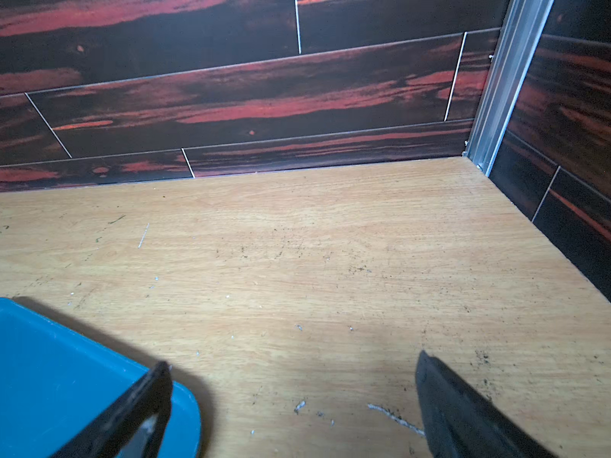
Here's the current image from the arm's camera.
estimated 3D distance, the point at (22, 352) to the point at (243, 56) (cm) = 41
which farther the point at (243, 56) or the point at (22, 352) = point at (243, 56)
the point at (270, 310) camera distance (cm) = 24
